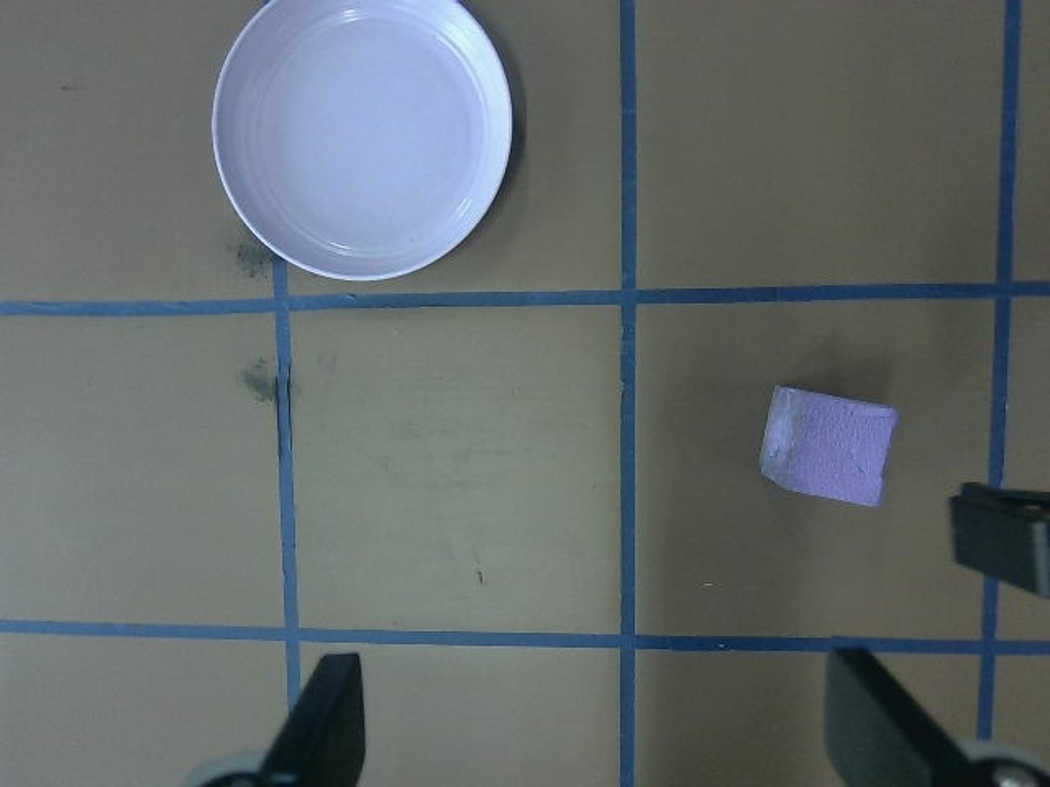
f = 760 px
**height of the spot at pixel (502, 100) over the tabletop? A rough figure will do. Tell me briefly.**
The spot at pixel (502, 100) is 2 cm above the tabletop.

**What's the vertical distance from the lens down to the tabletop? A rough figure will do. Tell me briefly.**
The camera is 51 cm above the tabletop.

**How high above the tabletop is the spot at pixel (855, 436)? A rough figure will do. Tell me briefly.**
The spot at pixel (855, 436) is 6 cm above the tabletop.

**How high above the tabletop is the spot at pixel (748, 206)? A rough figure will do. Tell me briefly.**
Relative to the tabletop, the height of the spot at pixel (748, 206) is 0 cm.

